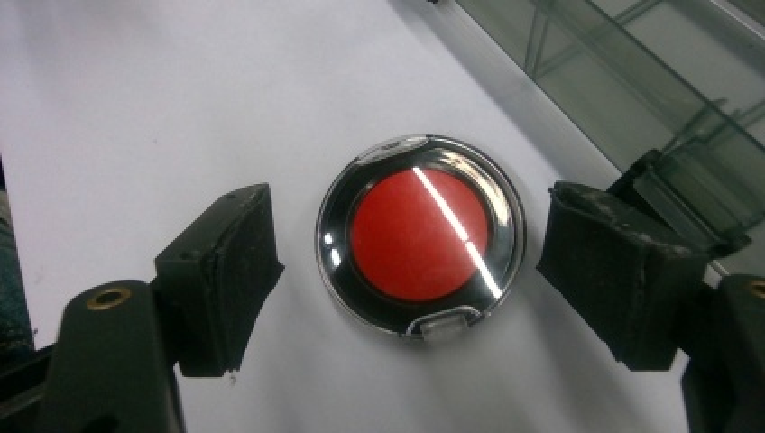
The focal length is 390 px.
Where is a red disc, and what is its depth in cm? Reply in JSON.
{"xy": [417, 230], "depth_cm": 11.5}
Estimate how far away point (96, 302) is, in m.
0.065
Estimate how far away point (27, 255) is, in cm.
15.2
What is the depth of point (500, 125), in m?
0.127
